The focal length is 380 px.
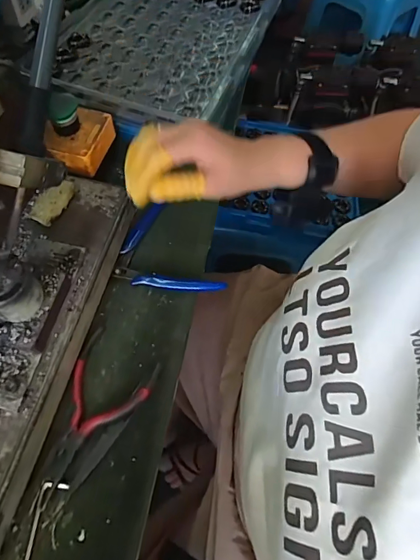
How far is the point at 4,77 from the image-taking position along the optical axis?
0.293 m

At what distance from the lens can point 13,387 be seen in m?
0.287

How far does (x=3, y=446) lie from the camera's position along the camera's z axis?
0.287 metres

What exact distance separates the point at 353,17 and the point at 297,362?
1.438m

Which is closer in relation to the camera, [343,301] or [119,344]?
[343,301]

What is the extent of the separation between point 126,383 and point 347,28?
1.480 metres

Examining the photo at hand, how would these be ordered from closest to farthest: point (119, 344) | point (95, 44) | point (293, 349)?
point (293, 349)
point (119, 344)
point (95, 44)

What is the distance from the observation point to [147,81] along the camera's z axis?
454mm

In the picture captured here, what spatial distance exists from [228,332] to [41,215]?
12.37 inches

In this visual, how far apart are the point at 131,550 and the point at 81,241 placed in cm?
22.5

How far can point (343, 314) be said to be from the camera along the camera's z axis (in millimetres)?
282

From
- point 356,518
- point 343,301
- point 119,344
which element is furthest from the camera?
point 119,344

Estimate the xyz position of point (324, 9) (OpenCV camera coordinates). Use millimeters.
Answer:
(410, -958, 1212)

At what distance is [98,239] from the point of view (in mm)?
348

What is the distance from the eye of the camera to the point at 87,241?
0.344 m

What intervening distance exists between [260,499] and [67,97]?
1.292 feet

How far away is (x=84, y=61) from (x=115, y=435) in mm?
438

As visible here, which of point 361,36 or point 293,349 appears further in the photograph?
point 361,36

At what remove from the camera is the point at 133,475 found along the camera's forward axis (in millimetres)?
331

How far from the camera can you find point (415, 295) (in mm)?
246

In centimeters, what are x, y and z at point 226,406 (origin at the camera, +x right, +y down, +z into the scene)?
(1.5, 13.6, 50.7)

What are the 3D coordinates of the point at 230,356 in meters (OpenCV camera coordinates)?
(0.023, 0.088, 0.541)

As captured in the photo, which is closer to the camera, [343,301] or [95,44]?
[343,301]
